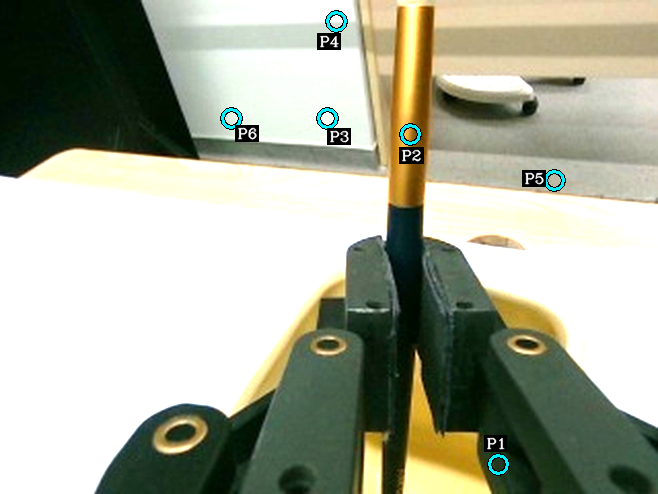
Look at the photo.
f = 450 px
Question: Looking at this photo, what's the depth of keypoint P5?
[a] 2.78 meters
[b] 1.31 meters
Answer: b

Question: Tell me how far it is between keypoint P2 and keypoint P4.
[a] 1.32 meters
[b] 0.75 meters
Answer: a

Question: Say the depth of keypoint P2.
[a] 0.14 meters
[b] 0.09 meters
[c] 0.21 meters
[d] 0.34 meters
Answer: b

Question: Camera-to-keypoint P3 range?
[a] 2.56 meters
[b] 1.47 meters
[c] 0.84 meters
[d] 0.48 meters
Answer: b

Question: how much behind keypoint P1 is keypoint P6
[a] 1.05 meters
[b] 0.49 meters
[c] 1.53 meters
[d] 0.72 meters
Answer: c

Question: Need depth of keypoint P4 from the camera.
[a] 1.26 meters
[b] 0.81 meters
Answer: a

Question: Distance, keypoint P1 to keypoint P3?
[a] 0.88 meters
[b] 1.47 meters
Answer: b

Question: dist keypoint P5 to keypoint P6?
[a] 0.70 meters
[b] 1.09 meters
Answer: b

